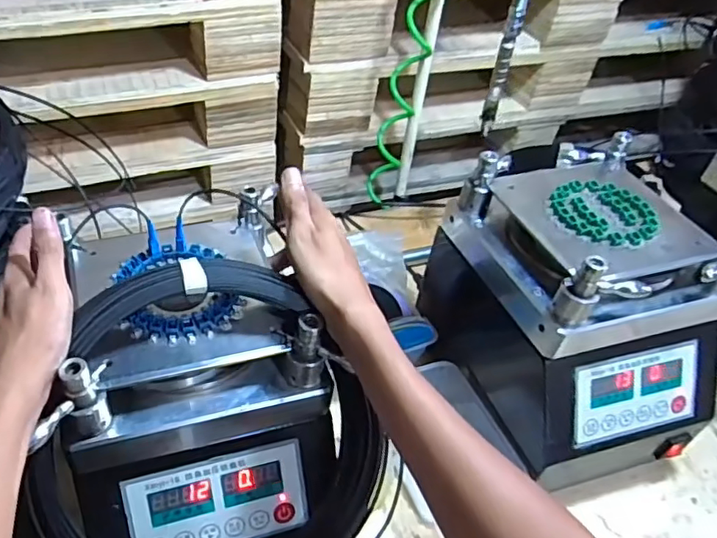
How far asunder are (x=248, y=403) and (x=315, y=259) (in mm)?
128

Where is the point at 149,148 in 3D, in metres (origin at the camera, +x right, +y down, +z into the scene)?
(-0.351, -0.199, 0.947)

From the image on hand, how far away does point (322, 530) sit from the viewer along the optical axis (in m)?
0.485

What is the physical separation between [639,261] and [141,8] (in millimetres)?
693

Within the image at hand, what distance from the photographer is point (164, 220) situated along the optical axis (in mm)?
1019

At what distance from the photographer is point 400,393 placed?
38.8cm

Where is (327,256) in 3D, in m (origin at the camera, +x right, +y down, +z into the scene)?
(-0.027, -0.008, 0.447)

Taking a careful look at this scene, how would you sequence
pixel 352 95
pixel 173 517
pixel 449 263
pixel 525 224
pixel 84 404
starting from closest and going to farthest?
pixel 84 404 → pixel 173 517 → pixel 525 224 → pixel 449 263 → pixel 352 95

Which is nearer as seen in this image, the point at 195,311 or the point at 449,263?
the point at 195,311

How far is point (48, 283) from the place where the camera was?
391mm

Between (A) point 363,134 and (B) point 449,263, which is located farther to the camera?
(A) point 363,134

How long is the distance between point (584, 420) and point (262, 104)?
672 mm

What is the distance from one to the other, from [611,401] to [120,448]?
490 mm

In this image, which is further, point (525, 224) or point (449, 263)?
point (449, 263)

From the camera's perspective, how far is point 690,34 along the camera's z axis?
1231mm

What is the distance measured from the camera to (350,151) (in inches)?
43.05

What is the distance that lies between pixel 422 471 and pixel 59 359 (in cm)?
25.6

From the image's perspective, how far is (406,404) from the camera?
385mm

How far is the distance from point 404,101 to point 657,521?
26.73 inches

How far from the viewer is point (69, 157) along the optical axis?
0.908 meters

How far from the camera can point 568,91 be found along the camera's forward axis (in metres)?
1.238

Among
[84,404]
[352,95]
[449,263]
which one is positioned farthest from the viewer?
[352,95]

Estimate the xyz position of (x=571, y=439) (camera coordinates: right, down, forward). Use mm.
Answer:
(212, 177, 627)
